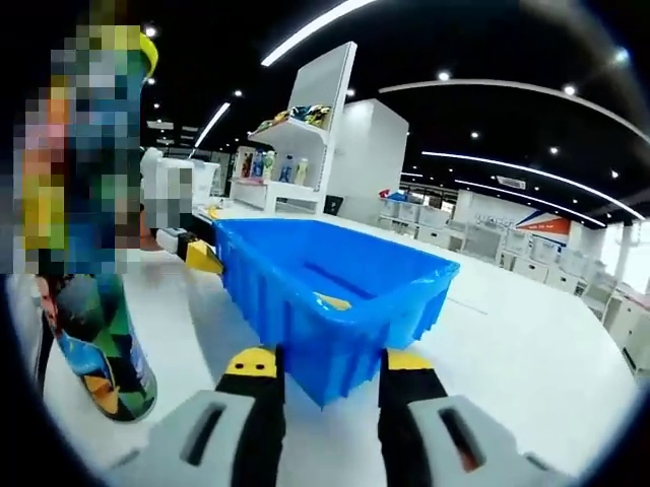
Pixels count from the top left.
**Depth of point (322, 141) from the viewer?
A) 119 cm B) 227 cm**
A) 119 cm

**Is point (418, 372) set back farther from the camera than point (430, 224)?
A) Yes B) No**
B) No

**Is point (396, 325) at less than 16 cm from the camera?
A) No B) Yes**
B) Yes

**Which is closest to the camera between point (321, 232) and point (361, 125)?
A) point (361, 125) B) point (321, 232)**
B) point (321, 232)

